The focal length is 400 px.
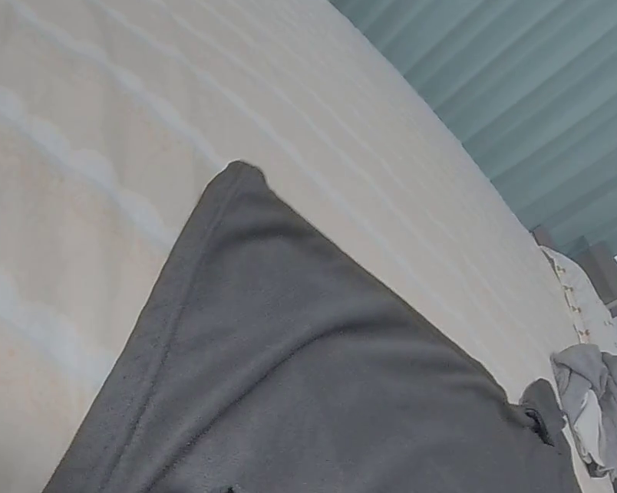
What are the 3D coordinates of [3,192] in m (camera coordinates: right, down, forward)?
(-0.116, -0.026, 0.128)

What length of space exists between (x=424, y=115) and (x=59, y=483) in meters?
1.043

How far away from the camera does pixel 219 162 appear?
240 mm

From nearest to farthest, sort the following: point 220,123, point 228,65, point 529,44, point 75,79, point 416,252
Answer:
point 75,79, point 220,123, point 228,65, point 416,252, point 529,44

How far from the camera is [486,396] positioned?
1.080 feet

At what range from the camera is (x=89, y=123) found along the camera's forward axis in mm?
180

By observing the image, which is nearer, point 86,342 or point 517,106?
point 86,342

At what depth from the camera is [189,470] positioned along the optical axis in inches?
4.58

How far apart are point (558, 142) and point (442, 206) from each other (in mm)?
1405

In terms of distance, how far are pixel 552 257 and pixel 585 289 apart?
0.170 m

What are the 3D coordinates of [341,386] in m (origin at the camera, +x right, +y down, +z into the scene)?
(0.018, 0.072, 0.198)

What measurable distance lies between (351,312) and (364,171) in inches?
8.42

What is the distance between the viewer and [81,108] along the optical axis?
182mm

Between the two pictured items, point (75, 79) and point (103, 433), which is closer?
point (103, 433)

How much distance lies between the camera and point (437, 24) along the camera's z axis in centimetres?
143.9

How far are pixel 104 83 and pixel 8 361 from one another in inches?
6.69

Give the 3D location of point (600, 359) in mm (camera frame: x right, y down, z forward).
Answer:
(566, 191, 661)

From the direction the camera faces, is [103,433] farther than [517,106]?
No

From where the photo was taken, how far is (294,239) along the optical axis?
23.3 cm

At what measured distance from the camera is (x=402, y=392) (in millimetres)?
235

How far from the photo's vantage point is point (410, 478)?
7.78 inches

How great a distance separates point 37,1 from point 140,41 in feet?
0.252

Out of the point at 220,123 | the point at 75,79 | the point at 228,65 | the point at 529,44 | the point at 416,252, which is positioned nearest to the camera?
the point at 75,79
